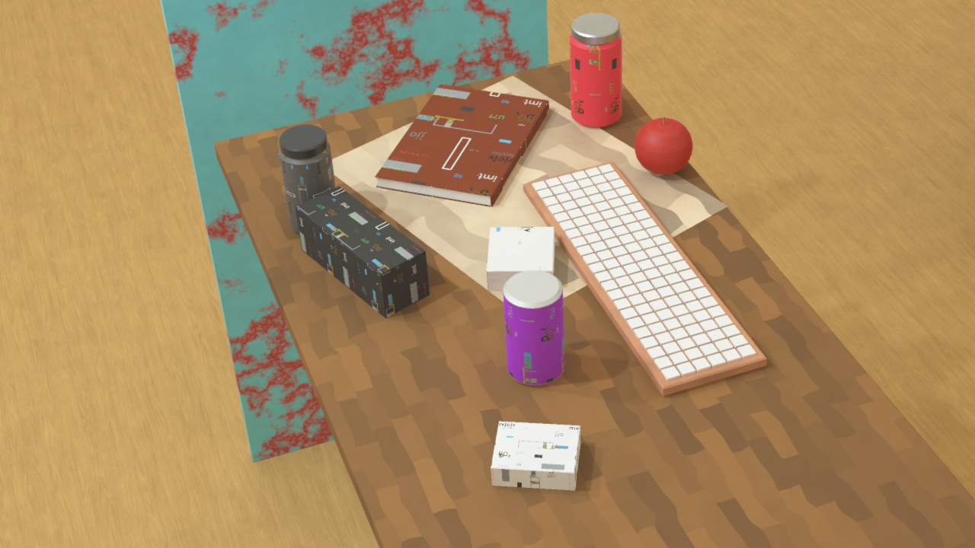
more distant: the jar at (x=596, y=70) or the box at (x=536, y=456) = jar
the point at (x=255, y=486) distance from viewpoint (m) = 2.88
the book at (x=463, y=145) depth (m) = 2.16
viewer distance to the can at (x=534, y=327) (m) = 1.74
